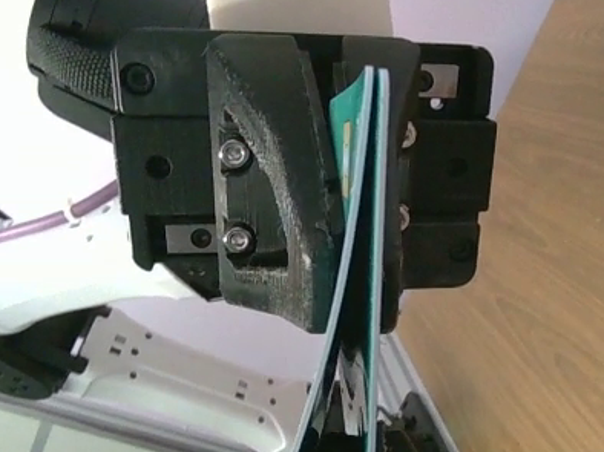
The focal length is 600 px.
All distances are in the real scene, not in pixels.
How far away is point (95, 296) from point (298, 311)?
0.305 meters

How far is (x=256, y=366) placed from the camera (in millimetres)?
870

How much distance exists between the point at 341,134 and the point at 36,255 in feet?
1.019

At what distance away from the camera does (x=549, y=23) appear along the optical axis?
0.693 meters

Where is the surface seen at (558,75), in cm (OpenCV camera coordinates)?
(27.5, -16.1, 62.4)

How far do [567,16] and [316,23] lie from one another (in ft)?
1.984

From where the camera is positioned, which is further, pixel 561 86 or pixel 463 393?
pixel 561 86

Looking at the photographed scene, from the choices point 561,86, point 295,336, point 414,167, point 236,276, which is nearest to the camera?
point 236,276

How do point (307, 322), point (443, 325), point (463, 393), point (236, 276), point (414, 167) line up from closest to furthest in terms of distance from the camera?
point (307, 322) < point (236, 276) < point (414, 167) < point (463, 393) < point (443, 325)

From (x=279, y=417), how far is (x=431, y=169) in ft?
1.271

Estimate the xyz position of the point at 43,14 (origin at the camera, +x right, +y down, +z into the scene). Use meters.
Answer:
(-0.088, -0.072, 0.218)

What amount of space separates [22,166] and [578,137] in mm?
621

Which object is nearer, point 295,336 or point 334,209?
point 334,209

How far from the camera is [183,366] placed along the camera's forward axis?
0.496 metres

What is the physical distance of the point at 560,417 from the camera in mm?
421

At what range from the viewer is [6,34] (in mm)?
705

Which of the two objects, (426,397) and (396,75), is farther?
(426,397)

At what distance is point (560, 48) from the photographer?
0.645 meters

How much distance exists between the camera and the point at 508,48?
0.770 m

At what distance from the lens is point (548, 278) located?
1.650 ft

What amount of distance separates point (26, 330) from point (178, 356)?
116 millimetres

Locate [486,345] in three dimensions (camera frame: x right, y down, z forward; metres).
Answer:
(0.178, 0.115, 0.559)

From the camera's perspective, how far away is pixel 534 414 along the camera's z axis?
0.451m
